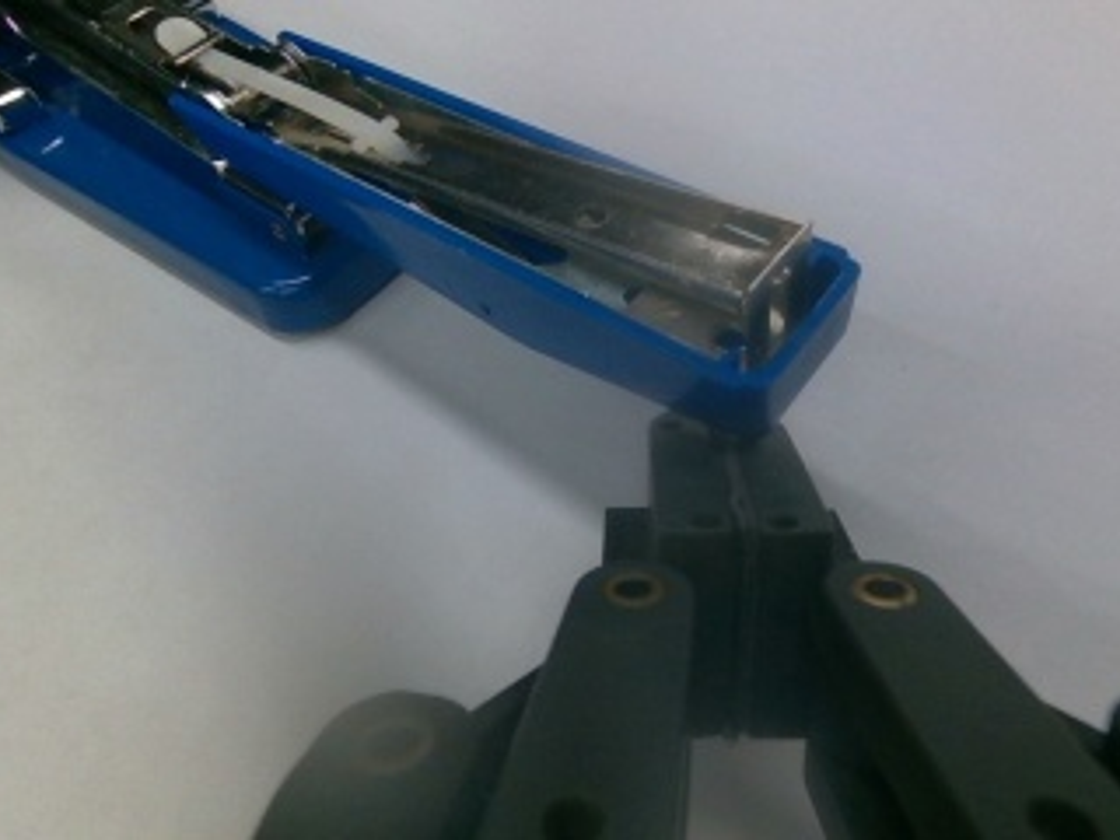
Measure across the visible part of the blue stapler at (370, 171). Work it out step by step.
Actual span ≈ 4.6 cm
Endpoints: (312, 329), (406, 77)
Span in the image = √((406 - 312)² + (329 - 77)²) = 269 px
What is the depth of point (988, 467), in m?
0.120
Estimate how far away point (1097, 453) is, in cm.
12.1
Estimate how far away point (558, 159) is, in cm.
10.5
